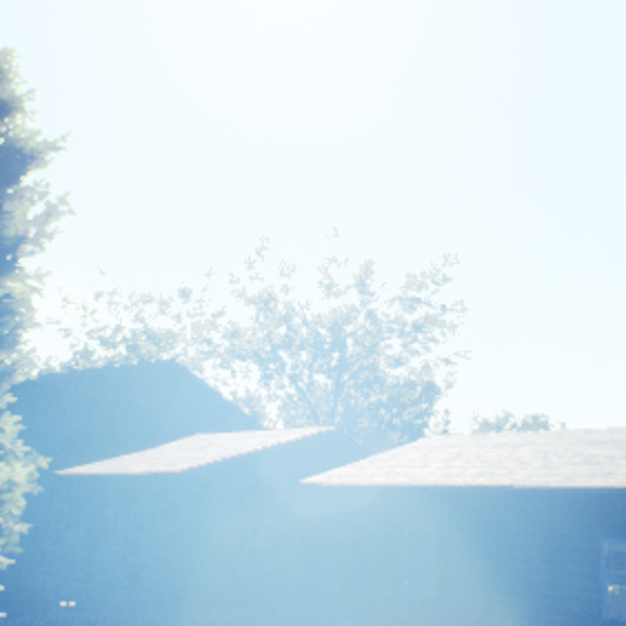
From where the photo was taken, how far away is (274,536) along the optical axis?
21.8 m

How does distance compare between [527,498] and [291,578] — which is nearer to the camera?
[527,498]

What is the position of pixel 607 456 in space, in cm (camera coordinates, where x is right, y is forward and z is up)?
(681, 1630, -337)

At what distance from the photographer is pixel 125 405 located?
30.1 m

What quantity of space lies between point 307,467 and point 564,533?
32.7 feet

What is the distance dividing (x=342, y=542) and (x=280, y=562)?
143 inches

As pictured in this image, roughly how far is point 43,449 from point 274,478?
1041cm

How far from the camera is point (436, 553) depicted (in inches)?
672

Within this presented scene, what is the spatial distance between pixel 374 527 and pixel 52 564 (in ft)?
40.7

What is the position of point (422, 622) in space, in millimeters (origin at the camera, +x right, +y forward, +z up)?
(2649, 16785, -7514)

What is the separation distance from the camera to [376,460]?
2066cm

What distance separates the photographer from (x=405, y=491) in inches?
716

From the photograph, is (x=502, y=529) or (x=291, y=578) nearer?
(x=502, y=529)

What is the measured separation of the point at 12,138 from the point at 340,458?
14322 millimetres

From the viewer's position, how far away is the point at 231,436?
85.5 ft

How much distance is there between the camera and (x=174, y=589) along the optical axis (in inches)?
767

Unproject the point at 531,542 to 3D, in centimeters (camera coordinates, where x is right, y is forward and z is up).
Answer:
(486, 1555, -516)

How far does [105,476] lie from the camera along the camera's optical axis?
834 inches

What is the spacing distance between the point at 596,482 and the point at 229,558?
11.0 metres

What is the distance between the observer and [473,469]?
1711 cm
